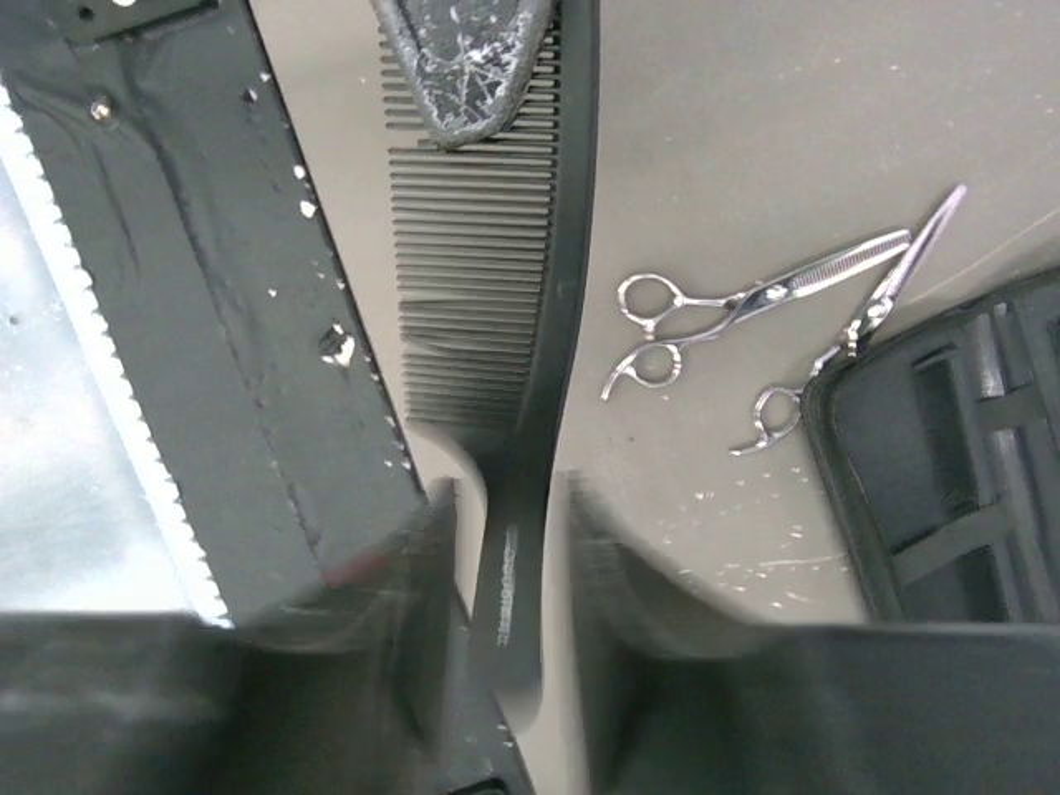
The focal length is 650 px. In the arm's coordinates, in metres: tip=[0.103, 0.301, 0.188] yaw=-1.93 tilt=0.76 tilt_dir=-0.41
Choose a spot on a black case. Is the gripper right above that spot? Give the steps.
Black case: pixel (933, 431)
Going straight down, the gripper lands at: (499, 402)
Offset right in the image: about 0.215 m
Offset up in the image: about -0.011 m
Image right, in the arm's axes = (cos(yaw), sin(yaw)) = (cos(-1.93), sin(-1.93)) = (-0.352, -0.936)
Image up, in the arm's axes = (-sin(yaw), cos(yaw)) = (0.936, -0.352)
Move = offset right * image right + offset up * image up = 0.215 * (-0.352, -0.936) + (-0.011) * (0.936, -0.352) = (-0.086, -0.197) m
New position = tip + move = (0.103, 0.301) + (-0.086, -0.197) = (0.017, 0.104) m
Length of the move = sqrt((-0.086)^2 + (-0.197)^2) = 0.215 m
Lined up (within 0.02 m)? 0.215 >= 0.02, so no
